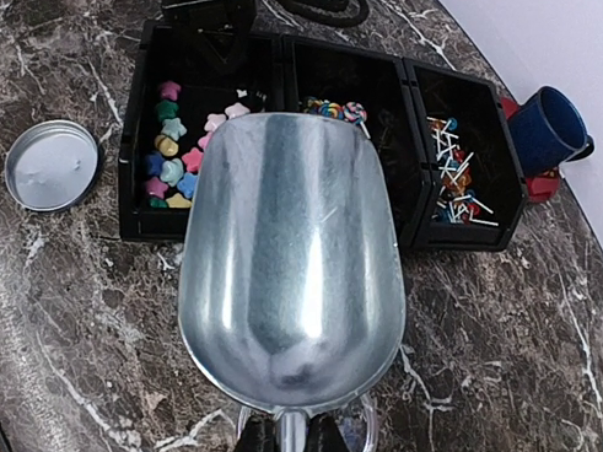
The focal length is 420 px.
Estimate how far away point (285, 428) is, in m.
0.081
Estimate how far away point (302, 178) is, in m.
0.119
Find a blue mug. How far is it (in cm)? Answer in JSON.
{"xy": [549, 134], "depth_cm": 39.6}
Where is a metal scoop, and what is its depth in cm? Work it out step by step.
Pixel: (292, 306)
Endpoints: (179, 311), (404, 311)
Size in pixels = 404 - 179 = 225 px
True size ≈ 5.6 cm
Depth = focal length · true size / size in pixels = 420 · 5.6 / 225 = 10.5 cm
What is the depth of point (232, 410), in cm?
29.9
